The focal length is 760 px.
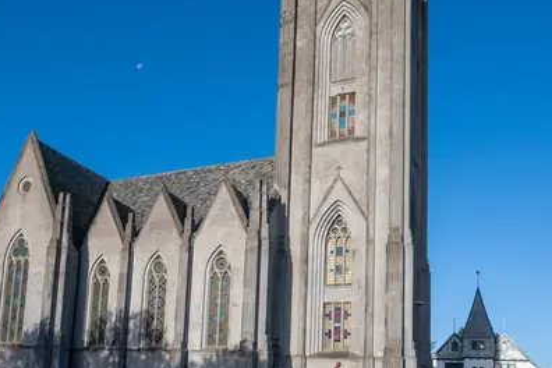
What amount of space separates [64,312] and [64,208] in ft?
21.1

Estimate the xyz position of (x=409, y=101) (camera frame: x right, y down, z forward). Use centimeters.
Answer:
(741, -463, 4291)

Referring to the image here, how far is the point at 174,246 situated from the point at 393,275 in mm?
13091

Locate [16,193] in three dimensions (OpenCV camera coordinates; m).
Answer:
(-17.18, 0.60, 49.01)

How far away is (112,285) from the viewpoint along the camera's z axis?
4597cm

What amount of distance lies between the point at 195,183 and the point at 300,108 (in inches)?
381

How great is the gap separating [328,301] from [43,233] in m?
18.7

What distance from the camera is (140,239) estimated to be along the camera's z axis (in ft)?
150

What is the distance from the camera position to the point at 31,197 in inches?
1903

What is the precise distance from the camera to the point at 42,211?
156 feet

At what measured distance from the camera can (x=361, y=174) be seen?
43.1 meters

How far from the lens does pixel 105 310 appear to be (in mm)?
46033

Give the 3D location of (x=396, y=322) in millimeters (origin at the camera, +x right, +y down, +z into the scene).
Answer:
(6073, 7013, 38770)

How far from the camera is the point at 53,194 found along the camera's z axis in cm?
4790

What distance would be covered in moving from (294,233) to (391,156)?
7.02m

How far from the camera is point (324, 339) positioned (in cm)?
4207

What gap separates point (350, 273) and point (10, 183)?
23.5m

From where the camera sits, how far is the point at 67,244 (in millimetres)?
45963
